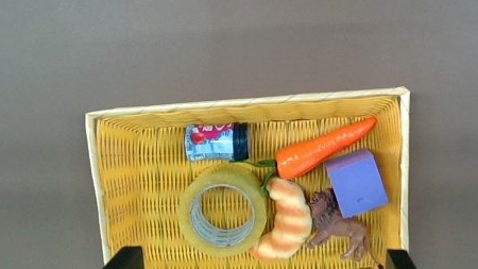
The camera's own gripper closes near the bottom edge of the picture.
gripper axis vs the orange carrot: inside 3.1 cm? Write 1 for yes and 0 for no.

0

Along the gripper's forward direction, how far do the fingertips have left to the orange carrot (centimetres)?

It's 35.9 cm.

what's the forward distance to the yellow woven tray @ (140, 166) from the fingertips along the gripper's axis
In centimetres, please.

Close to 39.5 cm.

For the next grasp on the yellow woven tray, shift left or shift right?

Left!

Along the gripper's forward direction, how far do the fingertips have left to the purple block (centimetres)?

Something like 33.4 cm.

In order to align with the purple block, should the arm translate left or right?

Right, I think.

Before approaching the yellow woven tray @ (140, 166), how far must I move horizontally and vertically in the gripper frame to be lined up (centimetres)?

You'd move 19.8 cm to the left and 6.5 cm down.

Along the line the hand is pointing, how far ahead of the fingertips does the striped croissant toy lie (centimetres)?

About 35.9 cm, forward only.

